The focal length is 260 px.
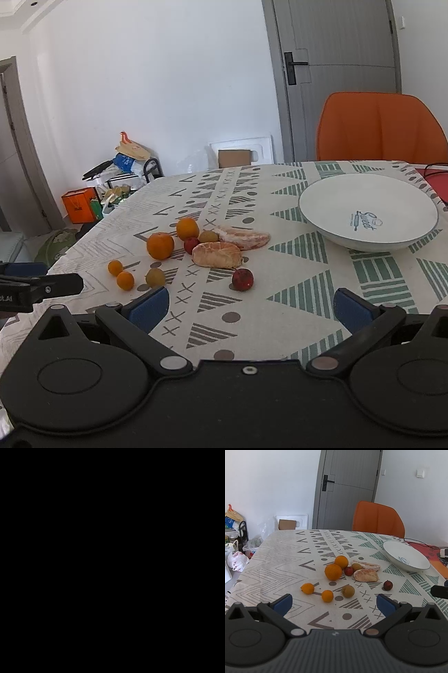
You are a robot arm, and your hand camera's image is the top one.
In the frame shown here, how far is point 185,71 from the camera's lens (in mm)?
1596

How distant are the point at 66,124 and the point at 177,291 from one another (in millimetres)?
2504

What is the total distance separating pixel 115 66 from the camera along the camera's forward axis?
1.66 metres

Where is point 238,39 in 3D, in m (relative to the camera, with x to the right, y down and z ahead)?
(0.066, -1.230, 1.396)

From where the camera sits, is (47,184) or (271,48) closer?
(271,48)

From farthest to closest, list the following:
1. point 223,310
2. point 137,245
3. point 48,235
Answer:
point 48,235, point 137,245, point 223,310

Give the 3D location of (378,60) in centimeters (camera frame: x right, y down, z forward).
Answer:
(96.9, -108.6, 120.5)

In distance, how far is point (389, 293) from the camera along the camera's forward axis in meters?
0.22

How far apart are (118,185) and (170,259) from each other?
1882 mm

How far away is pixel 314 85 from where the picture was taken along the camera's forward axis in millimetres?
1436

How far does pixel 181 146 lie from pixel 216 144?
28.1 cm

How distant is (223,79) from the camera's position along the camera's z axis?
1576 mm

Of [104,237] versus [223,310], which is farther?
[104,237]

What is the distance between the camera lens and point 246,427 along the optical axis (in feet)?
0.12

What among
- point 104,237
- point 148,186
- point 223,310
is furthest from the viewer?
point 148,186

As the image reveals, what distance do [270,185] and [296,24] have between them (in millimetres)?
1460

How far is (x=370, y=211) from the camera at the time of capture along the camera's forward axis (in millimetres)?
348

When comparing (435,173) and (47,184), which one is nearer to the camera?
(435,173)

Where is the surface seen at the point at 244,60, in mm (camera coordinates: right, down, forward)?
(108, -1091, 1471)

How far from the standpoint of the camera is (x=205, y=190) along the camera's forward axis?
0.55m

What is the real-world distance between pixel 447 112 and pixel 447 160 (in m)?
0.52

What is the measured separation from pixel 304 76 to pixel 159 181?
1316 millimetres

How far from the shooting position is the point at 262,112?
163.3 cm
